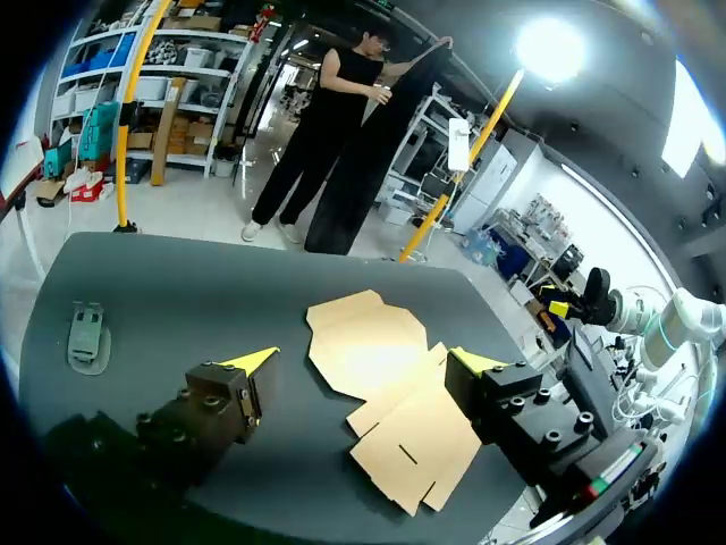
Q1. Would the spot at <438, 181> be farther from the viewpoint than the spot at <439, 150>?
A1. No

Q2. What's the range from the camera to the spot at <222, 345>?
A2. The depth is 0.27 metres.

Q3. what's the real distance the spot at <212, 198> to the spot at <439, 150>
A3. I'd say 2.86 metres.

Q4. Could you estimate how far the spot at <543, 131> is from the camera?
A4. Roughly 3.19 metres.

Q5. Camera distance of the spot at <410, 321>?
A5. That's 0.50 metres.

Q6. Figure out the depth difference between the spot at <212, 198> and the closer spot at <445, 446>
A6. I'd say 1.43 metres.

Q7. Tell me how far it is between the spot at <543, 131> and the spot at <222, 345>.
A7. Looks like 5.53 metres.

